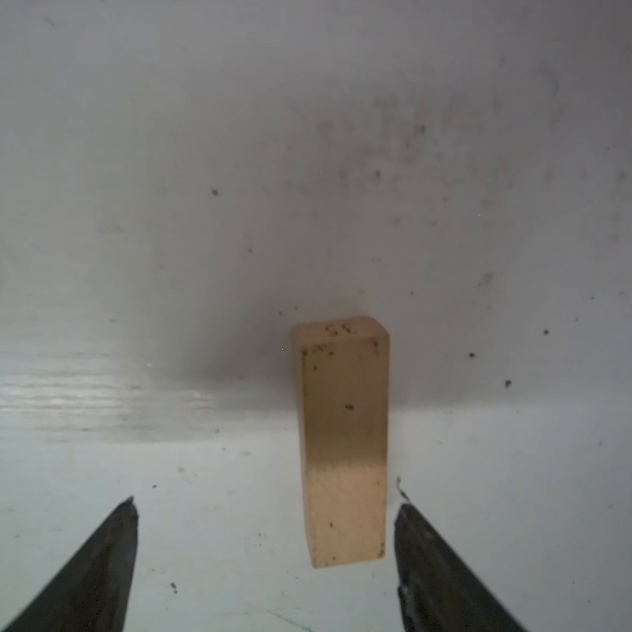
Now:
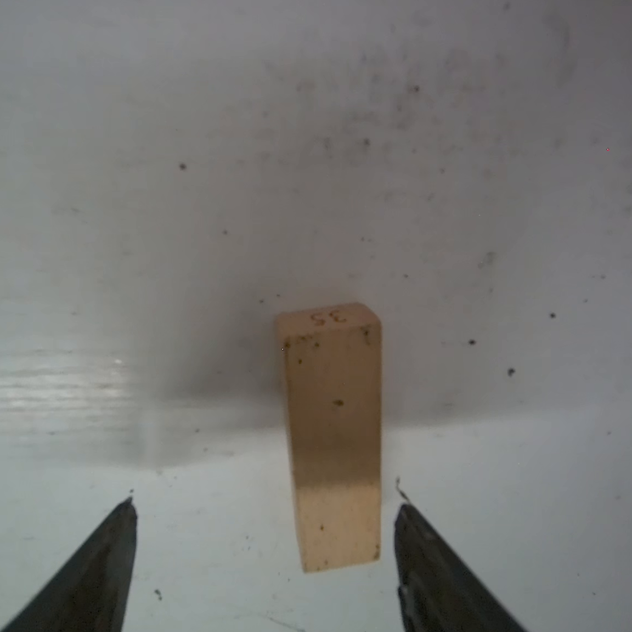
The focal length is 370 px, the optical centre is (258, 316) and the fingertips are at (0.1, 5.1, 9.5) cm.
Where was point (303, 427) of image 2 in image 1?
[316, 429]
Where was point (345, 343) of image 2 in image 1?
[357, 353]
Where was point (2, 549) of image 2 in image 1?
[31, 539]
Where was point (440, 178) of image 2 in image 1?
[444, 206]
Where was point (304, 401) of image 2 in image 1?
[318, 405]
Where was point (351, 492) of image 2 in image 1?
[359, 491]
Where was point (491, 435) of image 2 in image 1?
[489, 441]
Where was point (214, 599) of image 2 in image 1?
[226, 594]
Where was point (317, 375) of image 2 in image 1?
[331, 381]
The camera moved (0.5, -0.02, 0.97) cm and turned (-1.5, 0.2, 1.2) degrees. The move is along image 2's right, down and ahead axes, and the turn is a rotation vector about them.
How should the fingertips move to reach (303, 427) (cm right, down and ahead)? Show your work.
Same point in image 1: (316, 429)
Lens distortion: small
Corrected for the turn = (316, 429) rotated by (1.5, -0.2, -1.2) degrees = (316, 417)
Parallax in x = 316 - 303 = 13 px
Pixels from centre = 316 - 258 = 58 px
Depth = (focal length * move right - pixels from centre * move ahead) / parallax = (370 * 0.5 - 58 * 0.97) / 13 = (185 - 56.26) / 13 = 128.74 / 13 = 9.9 cm
Right of the camera ≈ 1.2 cm
Down from the camera ≈ 2.8 cm
From the fingertips = (right, down, depth) - fingertips = (1.2, 2.8, 9.9) - (0.1, 5.1, 9.5) = (1.1, -2.3, 0.4) cm
Would closing now pinch that exact spot? no
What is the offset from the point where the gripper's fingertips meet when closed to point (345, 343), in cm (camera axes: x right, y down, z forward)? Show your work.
Same point in image 1: (357, 353)
Lens distortion: small
Corrected for the turn = (357, 353) rotated by (1.5, -0.2, -1.2) degrees = (356, 341)
Parallax in x = 356 - 345 = 11 px
Pixels from centre = 356 - 258 = 98 px
Depth = (focal length * move right - pixels from centre * move ahead) / parallax = (370 * 0.5 - 98 * 0.97) / 11 = (185 - 95.06) / 11 = 89.94 / 11 = 8.2 cm
Right of the camera = (x - centre x) * depth / focal length = (345 - 258) * 8.2 / 370 = 1.9 cm
Down from the camera = (y - centre y) * depth / focal length = (343 - 316) * 8.2 / 370 = 0.6 cm
From the fingertips = (right, down, depth) - fingertips = (1.9, 0.6, 8.2) - (0.1, 5.1, 9.5) = (1.8, -4.5, -1.3) cm
Would closing now pinch that exact spot? no
